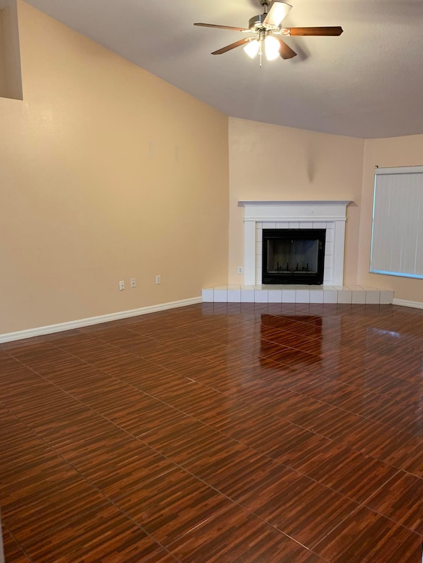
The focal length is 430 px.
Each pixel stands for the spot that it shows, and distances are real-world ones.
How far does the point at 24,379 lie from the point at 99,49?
355 cm

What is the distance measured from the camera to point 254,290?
617 cm

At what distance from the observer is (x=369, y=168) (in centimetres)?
620

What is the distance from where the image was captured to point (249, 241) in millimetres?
6473

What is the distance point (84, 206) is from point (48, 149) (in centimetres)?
68

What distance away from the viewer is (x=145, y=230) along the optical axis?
5.36m

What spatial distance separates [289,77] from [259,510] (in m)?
4.19

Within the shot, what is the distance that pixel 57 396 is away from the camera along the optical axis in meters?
3.14

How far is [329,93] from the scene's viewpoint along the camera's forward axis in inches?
189

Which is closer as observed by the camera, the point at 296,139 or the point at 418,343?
the point at 418,343

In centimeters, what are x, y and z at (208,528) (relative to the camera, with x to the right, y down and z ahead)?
(-1, 107, 184)

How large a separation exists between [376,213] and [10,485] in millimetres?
5675

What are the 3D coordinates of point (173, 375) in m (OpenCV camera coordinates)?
(-0.32, 0.78, 3.53)

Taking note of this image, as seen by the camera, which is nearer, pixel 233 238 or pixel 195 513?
pixel 195 513

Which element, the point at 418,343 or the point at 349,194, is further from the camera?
the point at 349,194

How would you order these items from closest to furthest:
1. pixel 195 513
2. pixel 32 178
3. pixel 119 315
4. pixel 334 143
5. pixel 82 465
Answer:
pixel 195 513, pixel 82 465, pixel 32 178, pixel 119 315, pixel 334 143

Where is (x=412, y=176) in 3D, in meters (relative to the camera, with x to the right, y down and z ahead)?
(2.74, -1.43, 5.78)

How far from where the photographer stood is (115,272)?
5.11 metres

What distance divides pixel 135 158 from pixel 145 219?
2.43ft

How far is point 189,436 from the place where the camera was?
8.48 ft

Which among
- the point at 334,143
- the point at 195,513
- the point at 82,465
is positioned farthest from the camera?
the point at 334,143

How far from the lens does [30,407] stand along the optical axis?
117 inches

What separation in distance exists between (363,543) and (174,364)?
228 cm
